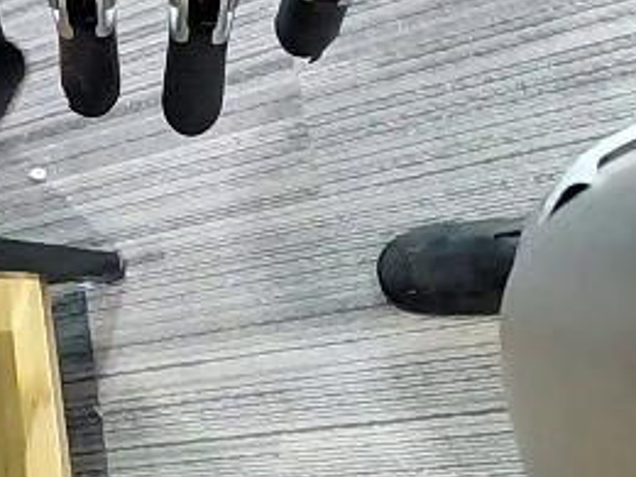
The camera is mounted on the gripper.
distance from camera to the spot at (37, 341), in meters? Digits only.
0.538
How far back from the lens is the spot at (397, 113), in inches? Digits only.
23.1
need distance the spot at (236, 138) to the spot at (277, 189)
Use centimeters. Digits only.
5.6
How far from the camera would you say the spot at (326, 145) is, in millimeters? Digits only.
597
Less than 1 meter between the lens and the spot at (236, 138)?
Yes.
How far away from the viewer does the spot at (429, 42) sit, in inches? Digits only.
23.0
